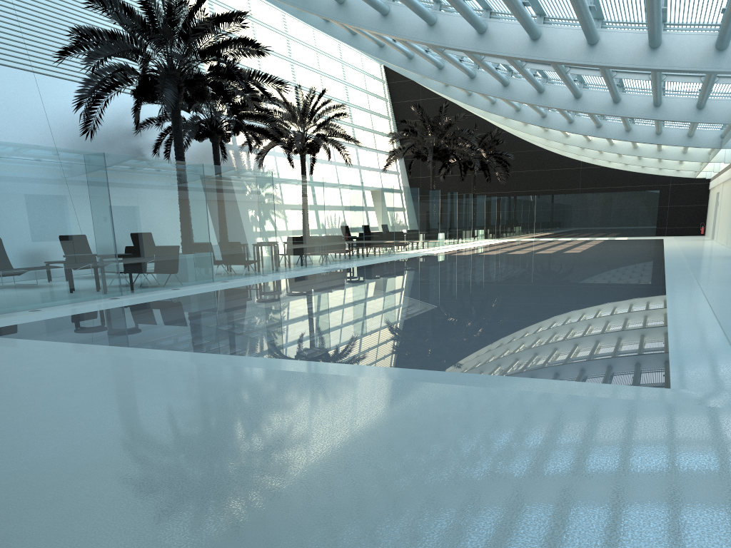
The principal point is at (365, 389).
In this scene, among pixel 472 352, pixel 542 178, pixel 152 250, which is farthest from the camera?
pixel 542 178

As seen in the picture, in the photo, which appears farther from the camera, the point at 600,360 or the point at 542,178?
the point at 542,178

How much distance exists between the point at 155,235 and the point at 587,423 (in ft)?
36.6

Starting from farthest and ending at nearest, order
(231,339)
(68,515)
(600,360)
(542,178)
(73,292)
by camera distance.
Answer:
1. (542,178)
2. (73,292)
3. (231,339)
4. (600,360)
5. (68,515)

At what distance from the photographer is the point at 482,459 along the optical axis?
3.40 meters

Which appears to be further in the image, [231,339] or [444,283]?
[444,283]

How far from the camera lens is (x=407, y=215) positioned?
83.6 ft

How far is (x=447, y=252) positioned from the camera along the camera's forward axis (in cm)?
2677

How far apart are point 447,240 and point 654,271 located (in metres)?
16.6

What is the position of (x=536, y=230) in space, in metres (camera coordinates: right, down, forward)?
(10.86, -10.10, 39.53)

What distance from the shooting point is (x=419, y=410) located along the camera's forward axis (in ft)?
14.1

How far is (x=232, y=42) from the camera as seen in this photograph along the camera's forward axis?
1426 cm

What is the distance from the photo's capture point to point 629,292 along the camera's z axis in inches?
434

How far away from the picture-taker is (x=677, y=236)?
37.0 metres

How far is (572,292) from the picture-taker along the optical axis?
36.6ft

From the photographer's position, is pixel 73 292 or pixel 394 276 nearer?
pixel 73 292

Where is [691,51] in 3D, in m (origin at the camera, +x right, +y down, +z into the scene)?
(5.11, -5.30, 9.75)

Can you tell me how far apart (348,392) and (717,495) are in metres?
2.64

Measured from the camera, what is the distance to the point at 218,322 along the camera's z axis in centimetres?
879

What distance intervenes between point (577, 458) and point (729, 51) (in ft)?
30.9

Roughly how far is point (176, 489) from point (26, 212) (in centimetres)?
913

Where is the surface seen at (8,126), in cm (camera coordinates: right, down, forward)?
(-971, -715, 1691)

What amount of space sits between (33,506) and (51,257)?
9.10 metres
